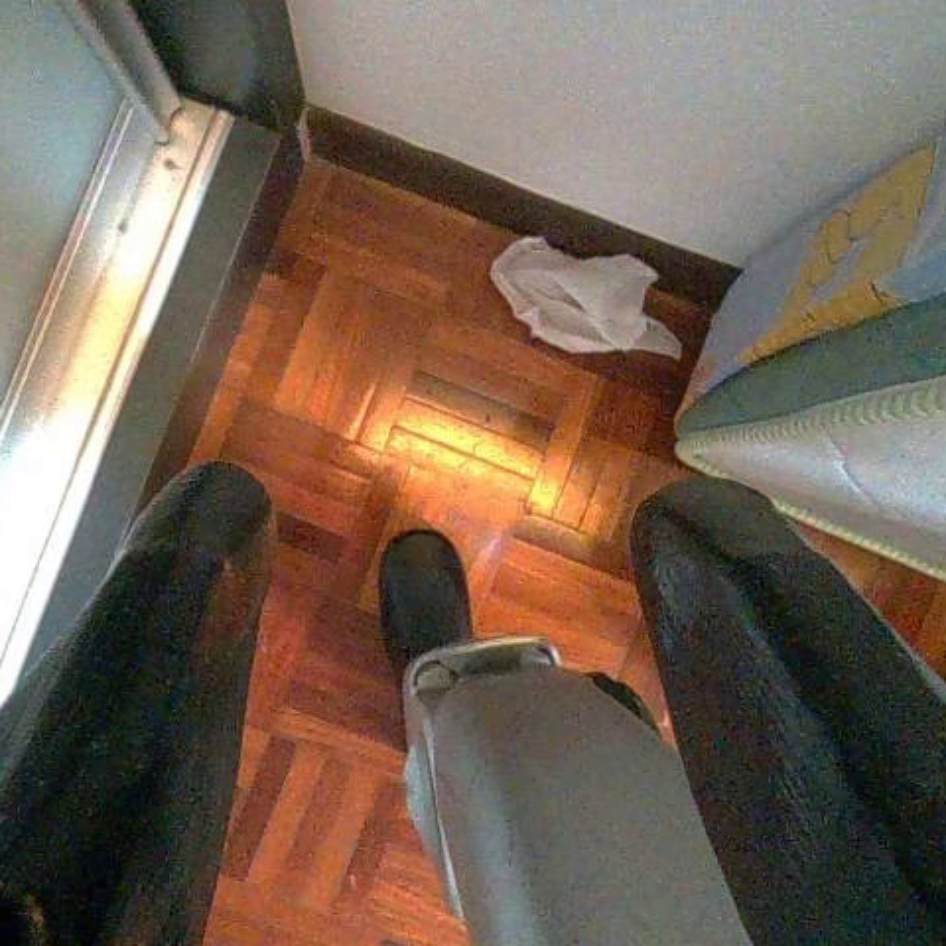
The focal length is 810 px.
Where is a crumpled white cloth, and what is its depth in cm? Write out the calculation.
Position in the image: (584, 298)
Edges: (577, 353), (596, 256)
Apparent span = √((596 − 577)² + (353 − 256)²) = 99 px
True span ≈ 8.1 cm
Depth = focal length × true span / apparent span = 810 × 8.1 / 99 = 66.3 cm
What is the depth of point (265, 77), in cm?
53.6
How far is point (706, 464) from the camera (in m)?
0.626
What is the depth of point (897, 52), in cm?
34.7
